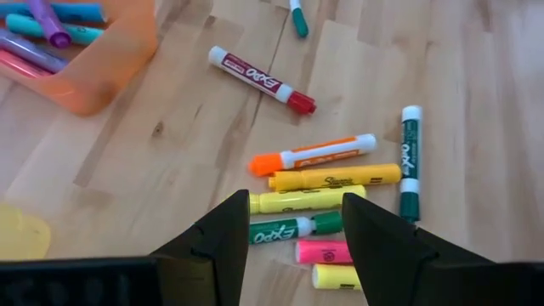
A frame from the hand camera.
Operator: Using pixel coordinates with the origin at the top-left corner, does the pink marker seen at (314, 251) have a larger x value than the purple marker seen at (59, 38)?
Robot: yes
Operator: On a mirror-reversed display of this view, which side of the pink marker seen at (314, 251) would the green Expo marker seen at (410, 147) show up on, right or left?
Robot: left
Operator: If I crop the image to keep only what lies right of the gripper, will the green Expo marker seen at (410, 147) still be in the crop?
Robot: yes
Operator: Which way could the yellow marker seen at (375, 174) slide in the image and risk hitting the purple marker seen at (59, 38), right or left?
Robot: left
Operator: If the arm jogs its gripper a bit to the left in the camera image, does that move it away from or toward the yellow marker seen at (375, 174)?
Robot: away from
